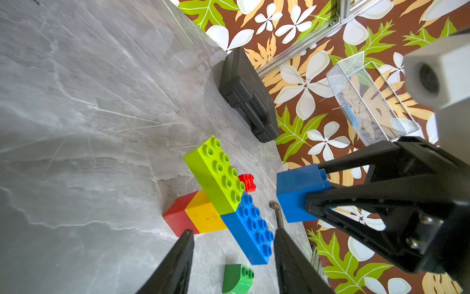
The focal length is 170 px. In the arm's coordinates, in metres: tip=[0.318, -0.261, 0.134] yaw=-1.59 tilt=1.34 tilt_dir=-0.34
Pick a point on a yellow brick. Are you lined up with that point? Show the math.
Yellow brick: at (201, 211)
Going straight down, the gripper lands at: (127, 260)
Gap right in the image ≈ 0.029 m
Gap up in the image ≈ 0.037 m
Image right, in the arm's axes = (cos(yaw), sin(yaw)) = (cos(-1.59), sin(-1.59)) = (-0.019, -1.000)
Image up, in the arm's axes = (-sin(yaw), cos(yaw)) = (1.000, -0.019)
Move = gap right × image right + gap up × image up = 0.029 × (-0.019, -1.000) + 0.037 × (1.000, -0.019) = (0.036, -0.030) m
New position = tip + move = (0.318, -0.261) + (0.036, -0.030) = (0.354, -0.291) m
Length of the move = √(0.036² + (-0.030)²) = 0.047 m
Lined up (within 0.02 m)? 0.047 ≥ 0.02, so no
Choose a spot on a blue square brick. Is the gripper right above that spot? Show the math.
Blue square brick: at (306, 180)
Going straight down, the gripper lands at: (127, 260)
Gap right in the image ≈ 0.052 m
Gap up in the image ≈ 0.046 m
Image right, in the arm's axes = (cos(yaw), sin(yaw)) = (cos(-1.59), sin(-1.59)) = (-0.019, -1.000)
Image up, in the arm's axes = (-sin(yaw), cos(yaw)) = (1.000, -0.019)
Move = gap right × image right + gap up × image up = 0.052 × (-0.019, -1.000) + 0.046 × (1.000, -0.019) = (0.045, -0.053) m
New position = tip + move = (0.318, -0.261) + (0.045, -0.053) = (0.363, -0.314) m
Length of the move = √(0.045² + (-0.053)²) = 0.070 m
Lined up (within 0.02 m)? 0.070 ≥ 0.02, so no
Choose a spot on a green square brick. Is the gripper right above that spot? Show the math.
Green square brick: at (208, 161)
Going straight down, the gripper lands at: (127, 260)
Gap right in the image ≈ -0.005 m, ignoring height (the point only appears right of the landing spot because of the viewpoint)
Gap up in the image ≈ 0.058 m
Image right, in the arm's axes = (cos(yaw), sin(yaw)) = (cos(-1.59), sin(-1.59)) = (-0.019, -1.000)
Image up, in the arm's axes = (-sin(yaw), cos(yaw)) = (1.000, -0.019)
Move = gap right × image right + gap up × image up = -0.005 × (-0.019, -1.000) + 0.058 × (1.000, -0.019) = (0.058, 0.004) m
New position = tip + move = (0.318, -0.261) + (0.058, 0.004) = (0.376, -0.257) m
Length of the move = √(0.058² + 0.004²) = 0.058 m
Lined up (within 0.02 m)? 0.058 ≥ 0.02, so no
